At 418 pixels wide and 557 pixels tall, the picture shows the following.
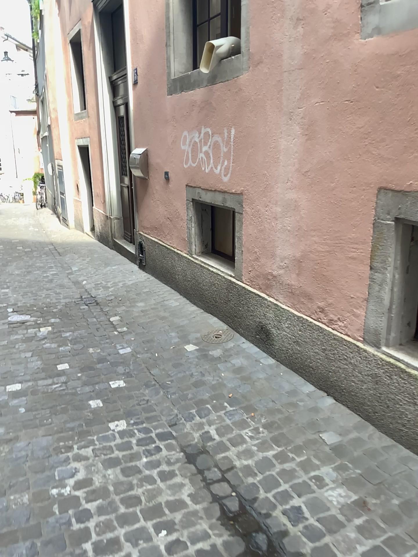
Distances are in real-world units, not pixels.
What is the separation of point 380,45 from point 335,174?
62cm

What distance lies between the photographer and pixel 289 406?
259 centimetres

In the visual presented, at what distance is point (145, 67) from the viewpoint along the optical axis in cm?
482

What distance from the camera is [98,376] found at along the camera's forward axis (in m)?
3.08

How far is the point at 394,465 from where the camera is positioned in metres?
2.07

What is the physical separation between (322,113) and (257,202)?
85cm

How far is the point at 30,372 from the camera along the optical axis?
10.3ft

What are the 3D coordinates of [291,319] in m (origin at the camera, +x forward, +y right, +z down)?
(2.97, 0.54, 0.31)

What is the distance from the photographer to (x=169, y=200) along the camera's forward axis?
15.1ft

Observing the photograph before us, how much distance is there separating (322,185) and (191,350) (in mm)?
1563

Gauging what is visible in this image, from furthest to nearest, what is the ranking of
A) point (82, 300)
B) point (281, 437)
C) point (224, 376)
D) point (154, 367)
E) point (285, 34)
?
point (82, 300) → point (154, 367) → point (224, 376) → point (285, 34) → point (281, 437)

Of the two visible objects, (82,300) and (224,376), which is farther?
(82,300)

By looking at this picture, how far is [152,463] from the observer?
7.23 feet

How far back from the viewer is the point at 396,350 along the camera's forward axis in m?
2.21

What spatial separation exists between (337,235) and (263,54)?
1.27m

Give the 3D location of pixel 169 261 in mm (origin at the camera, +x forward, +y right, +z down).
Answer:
(4777, -395, -116)

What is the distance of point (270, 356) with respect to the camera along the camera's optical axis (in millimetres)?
3186

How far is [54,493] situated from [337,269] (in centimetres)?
175

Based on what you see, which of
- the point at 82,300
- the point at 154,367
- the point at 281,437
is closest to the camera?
the point at 281,437

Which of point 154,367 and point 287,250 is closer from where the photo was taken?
point 287,250

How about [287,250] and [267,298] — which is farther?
[267,298]

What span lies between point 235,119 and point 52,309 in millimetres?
2527

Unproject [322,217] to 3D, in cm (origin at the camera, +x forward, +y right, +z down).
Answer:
(257, 63, -30)
